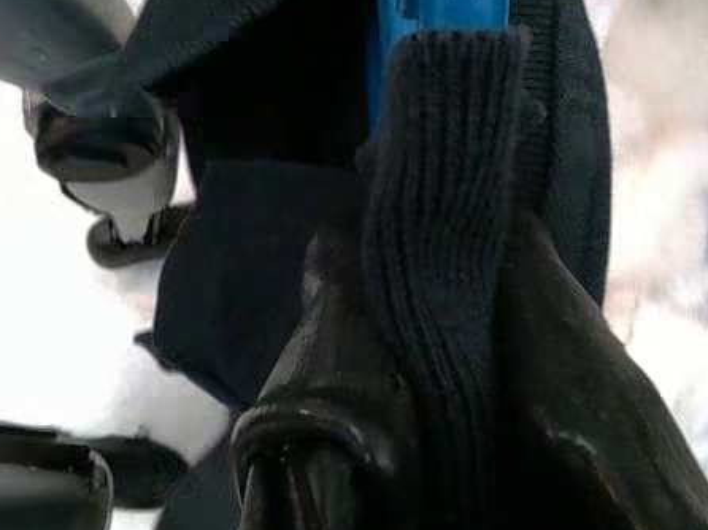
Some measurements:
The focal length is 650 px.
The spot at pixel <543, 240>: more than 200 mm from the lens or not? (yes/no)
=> No.
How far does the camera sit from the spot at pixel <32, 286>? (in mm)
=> 750
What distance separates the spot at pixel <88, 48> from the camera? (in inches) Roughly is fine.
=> 13
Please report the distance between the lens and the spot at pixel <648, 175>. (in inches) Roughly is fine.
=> 34
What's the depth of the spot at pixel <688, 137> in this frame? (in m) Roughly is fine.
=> 0.89
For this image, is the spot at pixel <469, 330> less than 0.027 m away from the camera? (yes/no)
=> No.
